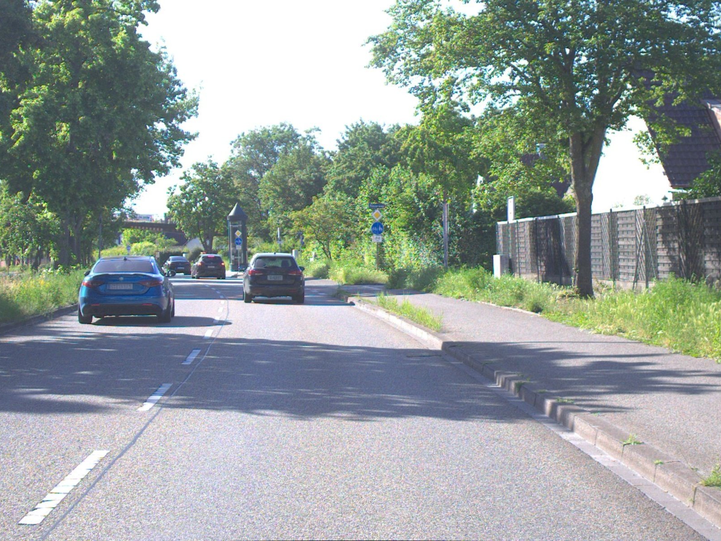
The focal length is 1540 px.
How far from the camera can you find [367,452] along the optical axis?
463 inches

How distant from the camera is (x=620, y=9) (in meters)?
28.5

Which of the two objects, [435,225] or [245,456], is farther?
[435,225]

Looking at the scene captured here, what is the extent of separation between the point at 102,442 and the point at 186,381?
5855mm

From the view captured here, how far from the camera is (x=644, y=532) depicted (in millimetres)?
8401

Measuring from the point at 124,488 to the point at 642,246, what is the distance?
29438 millimetres

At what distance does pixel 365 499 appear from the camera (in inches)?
380

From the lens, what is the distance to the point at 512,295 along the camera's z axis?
37387mm

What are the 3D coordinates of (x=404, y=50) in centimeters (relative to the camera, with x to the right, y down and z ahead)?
(93, -463, 3265)

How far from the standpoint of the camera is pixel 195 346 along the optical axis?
2460cm

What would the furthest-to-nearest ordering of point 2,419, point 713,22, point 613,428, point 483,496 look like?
point 713,22
point 2,419
point 613,428
point 483,496

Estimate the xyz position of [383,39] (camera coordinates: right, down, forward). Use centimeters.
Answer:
(49, -491, 3309)

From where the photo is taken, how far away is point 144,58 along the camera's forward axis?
58856mm

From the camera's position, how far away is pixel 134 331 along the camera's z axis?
94.6 feet

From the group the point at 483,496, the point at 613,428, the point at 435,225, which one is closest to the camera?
the point at 483,496

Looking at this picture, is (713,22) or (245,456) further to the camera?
(713,22)

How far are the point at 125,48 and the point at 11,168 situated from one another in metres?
7.07

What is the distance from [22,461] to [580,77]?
22.1 m

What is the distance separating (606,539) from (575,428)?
518 cm

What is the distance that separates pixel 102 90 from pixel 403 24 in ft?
93.3

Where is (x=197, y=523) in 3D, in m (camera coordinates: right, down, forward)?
(-0.91, 1.41, 8.65)

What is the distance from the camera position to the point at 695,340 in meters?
19.6
